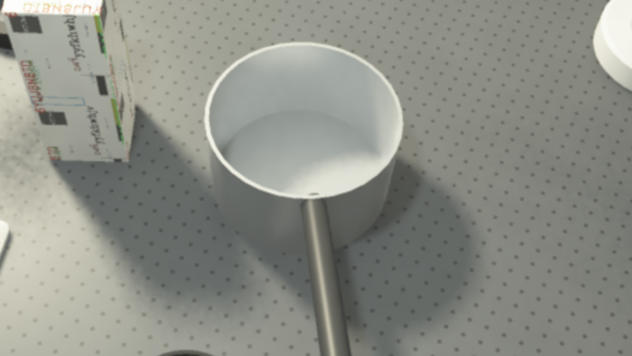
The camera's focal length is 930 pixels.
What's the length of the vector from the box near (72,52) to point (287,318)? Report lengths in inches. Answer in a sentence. The straight-line distance between the box near (72,52) and point (287,318) is 11.2 inches.
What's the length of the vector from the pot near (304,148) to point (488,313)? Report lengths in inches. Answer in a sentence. The straight-line distance between the pot near (304,148) and point (488,313) is 9.1 inches.
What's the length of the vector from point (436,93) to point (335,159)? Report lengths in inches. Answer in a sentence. The straight-line distance between point (436,93) and point (335,159) is 5.4 inches.
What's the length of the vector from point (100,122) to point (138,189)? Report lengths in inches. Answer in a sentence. The straight-line distance between point (100,122) and point (138,189) is 2.9 inches.
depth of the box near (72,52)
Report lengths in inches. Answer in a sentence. The image puts the box near (72,52) at a depth of 29.6 inches.
